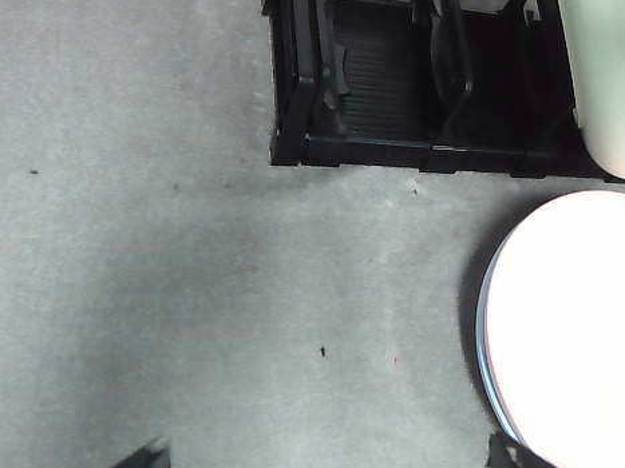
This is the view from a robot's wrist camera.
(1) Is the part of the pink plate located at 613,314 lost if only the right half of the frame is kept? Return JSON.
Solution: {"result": "no"}
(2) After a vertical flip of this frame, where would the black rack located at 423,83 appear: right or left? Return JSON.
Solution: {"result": "right"}
